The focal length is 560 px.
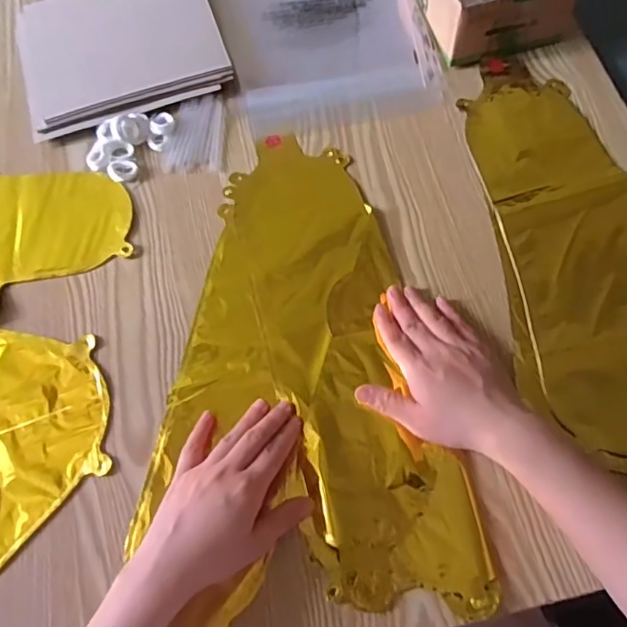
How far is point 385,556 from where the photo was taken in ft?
1.320

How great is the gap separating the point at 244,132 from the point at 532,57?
12.13 inches

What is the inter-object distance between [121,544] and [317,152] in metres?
0.385

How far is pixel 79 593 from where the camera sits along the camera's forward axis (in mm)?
414

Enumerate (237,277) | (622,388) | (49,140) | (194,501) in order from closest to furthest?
(194,501)
(622,388)
(237,277)
(49,140)

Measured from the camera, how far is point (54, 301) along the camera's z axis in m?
0.515

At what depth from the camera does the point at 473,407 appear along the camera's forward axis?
402 mm

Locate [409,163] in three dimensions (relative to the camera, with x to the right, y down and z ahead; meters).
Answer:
(0.093, -0.144, 0.542)

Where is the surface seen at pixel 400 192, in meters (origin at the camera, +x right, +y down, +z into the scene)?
(0.082, -0.114, 0.531)

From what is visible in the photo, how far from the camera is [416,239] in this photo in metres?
0.510

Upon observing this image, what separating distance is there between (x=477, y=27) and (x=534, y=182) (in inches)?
6.52

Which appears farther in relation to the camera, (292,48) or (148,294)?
(292,48)

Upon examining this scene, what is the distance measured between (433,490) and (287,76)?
467 mm

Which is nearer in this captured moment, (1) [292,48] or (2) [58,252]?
(2) [58,252]

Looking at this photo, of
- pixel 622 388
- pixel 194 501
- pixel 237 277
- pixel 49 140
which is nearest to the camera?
pixel 194 501

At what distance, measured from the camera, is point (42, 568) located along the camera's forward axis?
1.406 ft

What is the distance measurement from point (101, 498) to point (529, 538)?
326 mm

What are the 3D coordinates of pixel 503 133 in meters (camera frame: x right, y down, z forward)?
(0.184, -0.175, 0.545)

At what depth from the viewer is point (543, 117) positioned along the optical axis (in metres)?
0.549

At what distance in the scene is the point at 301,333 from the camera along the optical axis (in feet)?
1.571

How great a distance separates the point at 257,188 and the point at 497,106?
250mm

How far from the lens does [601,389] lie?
43.9 cm

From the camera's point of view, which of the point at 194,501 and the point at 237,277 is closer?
the point at 194,501
